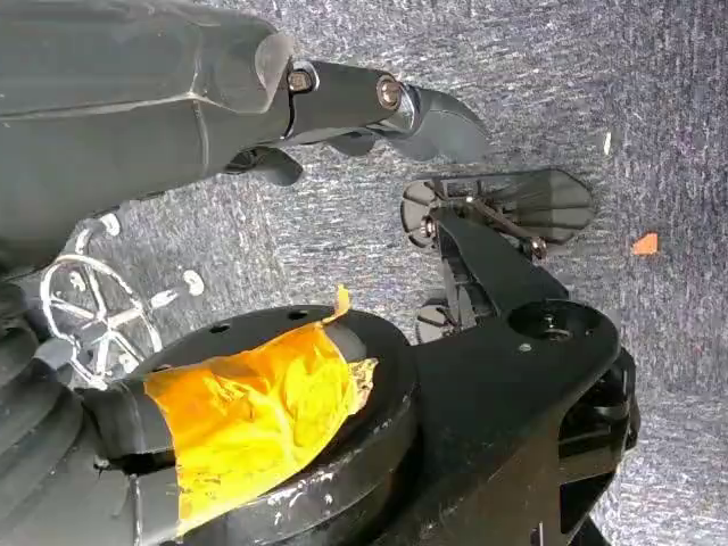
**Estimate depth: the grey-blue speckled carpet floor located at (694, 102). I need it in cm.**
48.2

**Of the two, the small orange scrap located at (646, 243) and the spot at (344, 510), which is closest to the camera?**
spot at (344, 510)

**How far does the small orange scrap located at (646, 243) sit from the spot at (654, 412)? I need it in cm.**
23.9

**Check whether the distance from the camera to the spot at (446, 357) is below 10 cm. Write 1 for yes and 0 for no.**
0

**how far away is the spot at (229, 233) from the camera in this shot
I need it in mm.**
756

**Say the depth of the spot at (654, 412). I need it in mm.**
633

